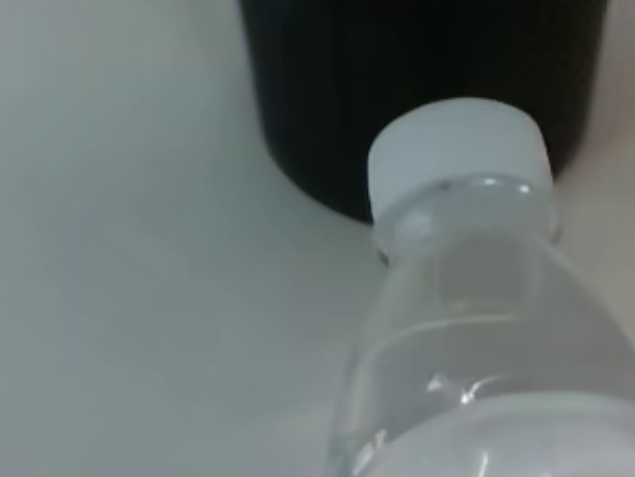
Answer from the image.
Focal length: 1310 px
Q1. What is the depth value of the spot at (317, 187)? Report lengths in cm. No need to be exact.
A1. Measured from the camera, the spot at (317, 187) is 30 centimeters away.

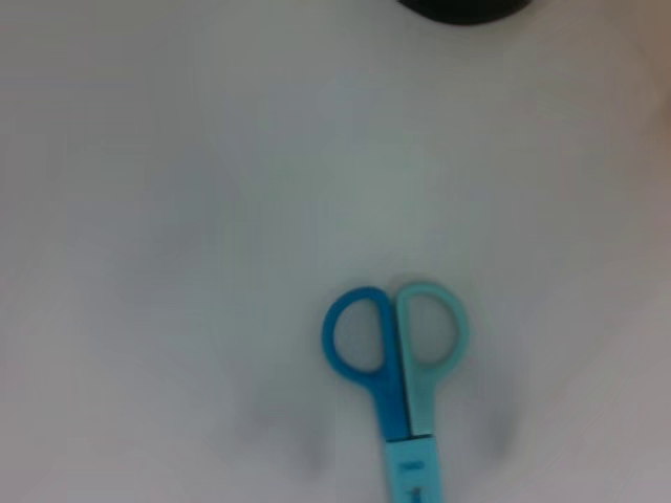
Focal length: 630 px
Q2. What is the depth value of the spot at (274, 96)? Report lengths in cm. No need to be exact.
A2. Measured from the camera, the spot at (274, 96) is 24 centimeters away.

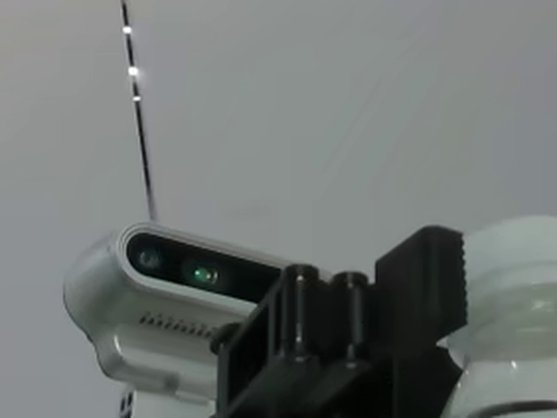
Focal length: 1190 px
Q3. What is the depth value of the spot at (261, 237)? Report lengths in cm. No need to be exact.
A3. Measured from the camera, the spot at (261, 237) is 79 centimeters away.

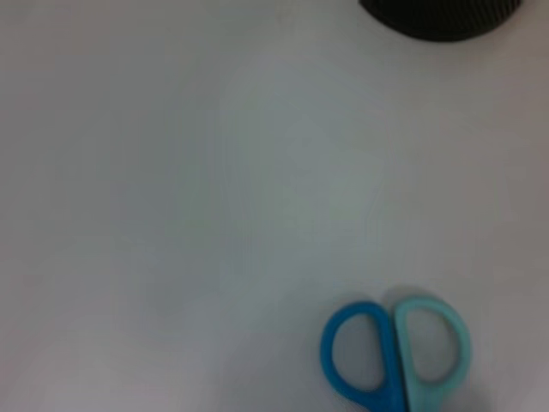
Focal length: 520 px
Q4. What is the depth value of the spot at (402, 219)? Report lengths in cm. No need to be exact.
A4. Measured from the camera, the spot at (402, 219) is 20 centimeters away.

